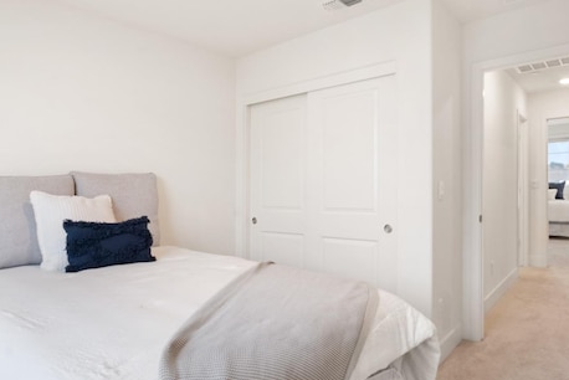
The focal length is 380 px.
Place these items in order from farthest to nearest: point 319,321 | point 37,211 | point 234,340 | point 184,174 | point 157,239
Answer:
point 184,174 → point 157,239 → point 37,211 → point 319,321 → point 234,340

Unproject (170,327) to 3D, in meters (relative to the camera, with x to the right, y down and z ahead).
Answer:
(-0.34, 0.41, 1.15)

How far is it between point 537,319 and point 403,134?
7.22 feet

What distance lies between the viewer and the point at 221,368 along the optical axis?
2.99 ft

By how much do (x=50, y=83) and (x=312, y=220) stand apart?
2.08 m

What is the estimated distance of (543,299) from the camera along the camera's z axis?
3.84 metres

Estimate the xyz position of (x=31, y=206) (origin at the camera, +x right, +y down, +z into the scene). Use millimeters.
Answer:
(-1419, 93, 2149)

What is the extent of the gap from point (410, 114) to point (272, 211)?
4.88 ft

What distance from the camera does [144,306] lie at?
1367 mm

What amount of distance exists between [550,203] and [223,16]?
7.66m

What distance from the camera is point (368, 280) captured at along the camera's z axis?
2754mm

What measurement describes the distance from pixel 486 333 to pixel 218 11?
10.4 ft

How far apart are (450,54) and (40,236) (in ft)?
9.27

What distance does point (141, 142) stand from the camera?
9.64ft

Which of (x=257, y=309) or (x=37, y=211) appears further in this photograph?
(x=37, y=211)

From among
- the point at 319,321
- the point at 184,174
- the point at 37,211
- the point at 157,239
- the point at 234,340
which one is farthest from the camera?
the point at 184,174

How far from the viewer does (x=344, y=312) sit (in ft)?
4.36

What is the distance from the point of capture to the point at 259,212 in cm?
354

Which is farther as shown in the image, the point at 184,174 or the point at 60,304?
the point at 184,174

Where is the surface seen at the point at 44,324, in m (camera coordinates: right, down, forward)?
(-0.73, 0.41, 1.17)

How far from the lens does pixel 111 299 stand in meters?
1.44

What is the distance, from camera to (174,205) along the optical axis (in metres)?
3.16

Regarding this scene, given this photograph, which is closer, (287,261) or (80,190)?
(80,190)
